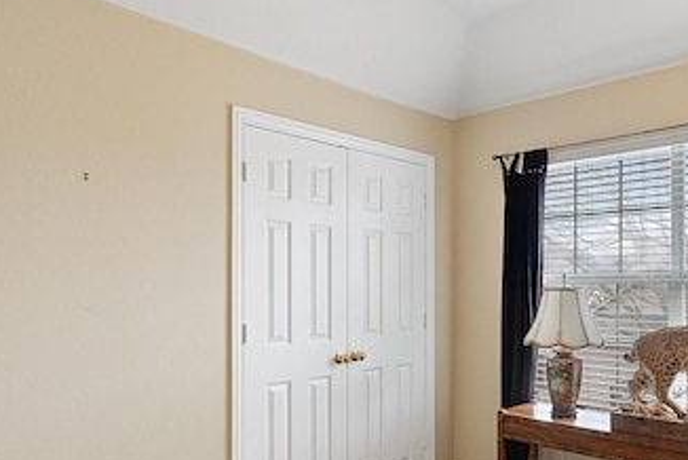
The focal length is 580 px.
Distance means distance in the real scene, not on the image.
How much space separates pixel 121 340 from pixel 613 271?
7.76ft

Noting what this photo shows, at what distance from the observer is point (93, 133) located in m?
2.54

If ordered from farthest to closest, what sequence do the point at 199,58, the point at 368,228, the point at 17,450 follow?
the point at 368,228 > the point at 199,58 > the point at 17,450

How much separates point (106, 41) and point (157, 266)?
2.97 feet

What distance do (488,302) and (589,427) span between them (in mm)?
1155

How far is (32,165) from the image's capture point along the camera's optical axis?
2.41m

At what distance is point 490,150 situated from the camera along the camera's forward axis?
363 cm

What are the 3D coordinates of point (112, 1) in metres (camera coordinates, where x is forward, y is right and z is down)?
(2.62, -0.86, -0.88)

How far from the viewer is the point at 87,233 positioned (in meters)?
2.50

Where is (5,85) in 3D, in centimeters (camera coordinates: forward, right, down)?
(239, -114, -49)

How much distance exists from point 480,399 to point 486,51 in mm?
2119

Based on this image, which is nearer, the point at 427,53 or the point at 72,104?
the point at 72,104

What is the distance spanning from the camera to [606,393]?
9.54ft

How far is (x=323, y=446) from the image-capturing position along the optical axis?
309cm

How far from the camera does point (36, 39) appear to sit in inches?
96.8

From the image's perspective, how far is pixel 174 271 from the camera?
2.70 m

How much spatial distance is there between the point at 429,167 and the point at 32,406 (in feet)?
7.84

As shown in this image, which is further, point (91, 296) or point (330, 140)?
point (330, 140)

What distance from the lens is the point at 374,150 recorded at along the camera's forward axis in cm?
343

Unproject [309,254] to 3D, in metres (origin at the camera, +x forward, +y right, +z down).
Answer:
(3.13, -0.15, 0.14)

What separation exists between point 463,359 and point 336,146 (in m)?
1.57

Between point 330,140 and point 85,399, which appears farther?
point 330,140

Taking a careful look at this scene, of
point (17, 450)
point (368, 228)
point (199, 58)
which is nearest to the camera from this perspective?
point (17, 450)
